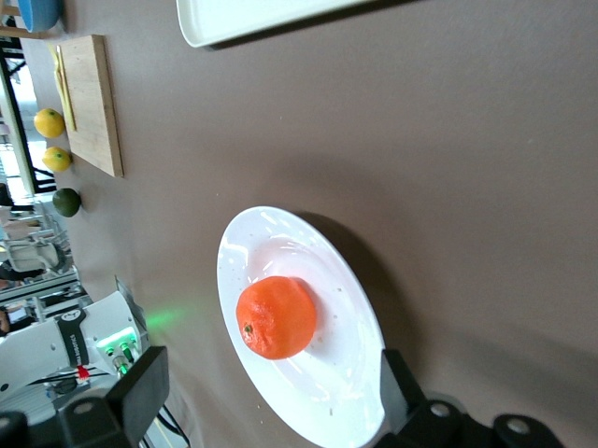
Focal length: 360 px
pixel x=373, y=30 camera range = 23 centimetres.
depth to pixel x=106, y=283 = 103 centimetres.
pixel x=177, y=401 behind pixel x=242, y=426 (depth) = 23 centimetres.
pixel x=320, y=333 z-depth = 34 centimetres.
